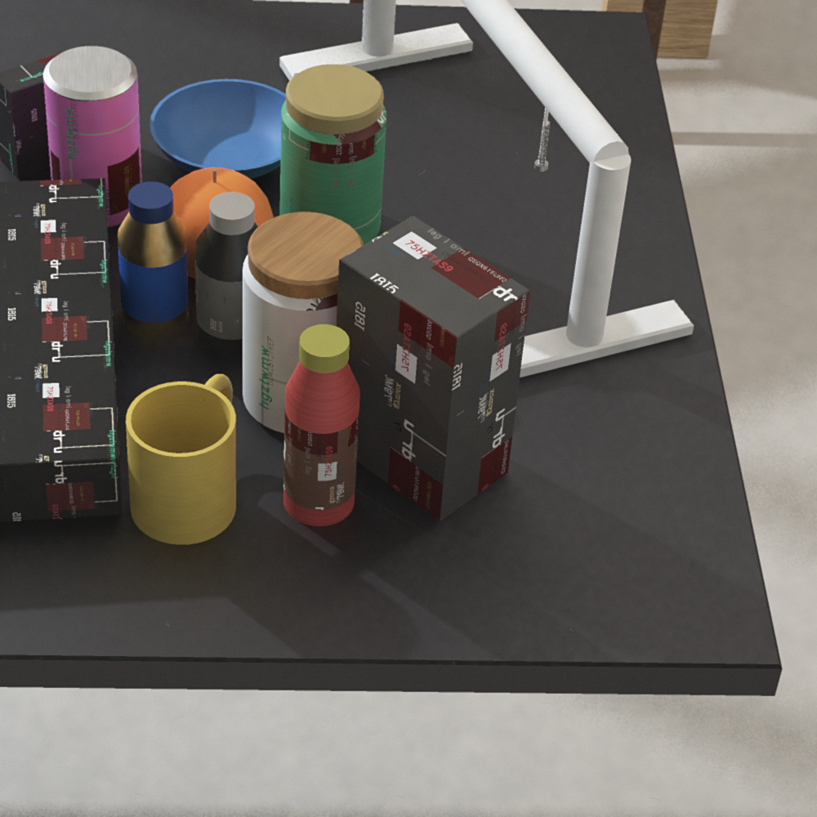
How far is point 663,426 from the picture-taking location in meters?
1.413

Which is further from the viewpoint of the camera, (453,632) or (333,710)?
(333,710)

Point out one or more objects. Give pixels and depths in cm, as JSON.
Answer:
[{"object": "box", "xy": [432, 363], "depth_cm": 125.8}, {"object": "bottle", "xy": [223, 272], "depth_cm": 139.1}]

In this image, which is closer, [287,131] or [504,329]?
[504,329]

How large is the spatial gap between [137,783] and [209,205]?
0.753m

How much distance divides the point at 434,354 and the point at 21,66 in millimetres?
476

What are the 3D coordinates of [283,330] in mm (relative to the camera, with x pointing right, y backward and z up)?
(-79, -1318, 50)

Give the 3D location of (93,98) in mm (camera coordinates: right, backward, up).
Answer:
(-220, -1452, 217)

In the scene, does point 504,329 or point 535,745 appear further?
point 535,745

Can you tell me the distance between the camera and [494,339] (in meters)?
1.263

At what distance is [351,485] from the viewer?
4.332 feet

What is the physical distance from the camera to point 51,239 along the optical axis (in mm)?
1443

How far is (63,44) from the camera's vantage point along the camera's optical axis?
171.0cm

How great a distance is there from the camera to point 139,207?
138.4 centimetres

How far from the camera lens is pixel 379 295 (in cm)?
126.3

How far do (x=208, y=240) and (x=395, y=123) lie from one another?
312 mm

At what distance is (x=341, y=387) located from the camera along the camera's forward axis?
1.259m

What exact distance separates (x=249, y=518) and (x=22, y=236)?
277 millimetres
